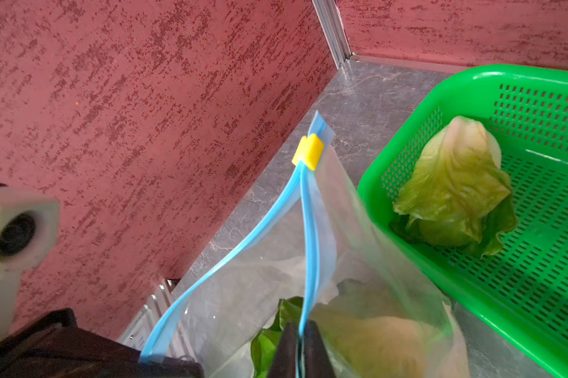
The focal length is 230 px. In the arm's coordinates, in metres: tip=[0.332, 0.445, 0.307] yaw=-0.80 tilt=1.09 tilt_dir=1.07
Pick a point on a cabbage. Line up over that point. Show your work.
Cabbage: pixel (454, 203)
Where the gripper would land: (400, 352)
Offset right in the picture ≈ 0.096 m
Offset up in the picture ≈ 0.128 m
Picture right, in the arm's axes = (cos(yaw), sin(yaw)) = (cos(-0.80), sin(-0.80)) = (0.697, -0.717)
Picture up, in the arm's axes = (-sin(yaw), cos(yaw)) = (0.717, 0.697)
Move = offset right × picture right + offset up × picture up = 0.096 × (0.697, -0.717) + 0.128 × (0.717, 0.697) = (0.159, 0.020) m
Goal = tip + move = (0.332, 0.445) + (0.159, 0.020) = (0.491, 0.465) m
Distance to move = √(0.159² + 0.020²) = 0.160 m
Lined up before the move (within 0.02 m)? 0.160 ≥ 0.02, so no
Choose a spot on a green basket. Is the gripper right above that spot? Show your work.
Green basket: pixel (551, 293)
Where the gripper would land: (400, 352)
Offset right in the picture ≈ 0.172 m
Offset up in the picture ≈ 0.054 m
Picture right, in the arm's axes = (cos(yaw), sin(yaw)) = (cos(-0.80), sin(-0.80)) = (0.697, -0.717)
Picture up, in the arm's axes = (-sin(yaw), cos(yaw)) = (0.717, 0.697)
Move = offset right × picture right + offset up × picture up = 0.172 × (0.697, -0.717) + 0.054 × (0.717, 0.697) = (0.159, -0.086) m
Goal = tip + move = (0.332, 0.445) + (0.159, -0.086) = (0.491, 0.359) m
Distance to move = √(0.159² + (-0.086)²) = 0.181 m
Lined up (within 0.02 m)? 0.181 ≥ 0.02, so no
